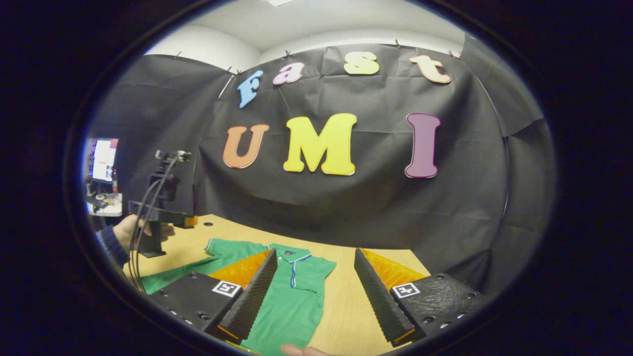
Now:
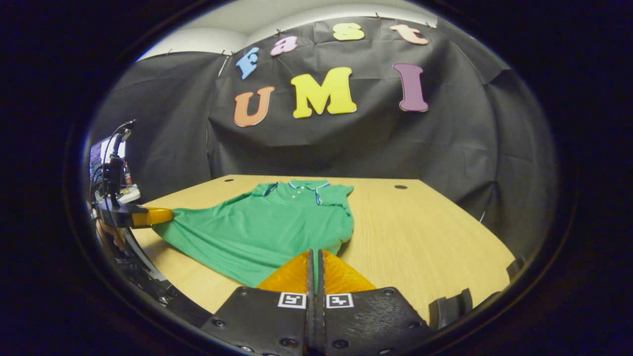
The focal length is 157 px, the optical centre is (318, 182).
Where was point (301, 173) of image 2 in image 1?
[284, 232]
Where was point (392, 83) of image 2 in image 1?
[402, 140]
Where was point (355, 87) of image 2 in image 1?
[357, 143]
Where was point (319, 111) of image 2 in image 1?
[312, 168]
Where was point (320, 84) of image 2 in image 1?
[318, 133]
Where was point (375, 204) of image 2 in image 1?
[352, 293]
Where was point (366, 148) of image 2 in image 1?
[358, 215]
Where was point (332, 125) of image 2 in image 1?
[323, 188]
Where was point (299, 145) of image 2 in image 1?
[286, 201]
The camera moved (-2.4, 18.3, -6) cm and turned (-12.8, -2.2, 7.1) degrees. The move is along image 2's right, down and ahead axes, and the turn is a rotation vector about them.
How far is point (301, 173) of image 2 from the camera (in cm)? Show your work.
Same point in image 1: (284, 232)
Lens distortion: too large to triangulate
Estimated depth ≈ 89.4 cm
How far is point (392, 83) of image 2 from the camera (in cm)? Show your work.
Same point in image 1: (402, 140)
Lens distortion: too large to triangulate
Estimated depth ≈ 53.4 cm
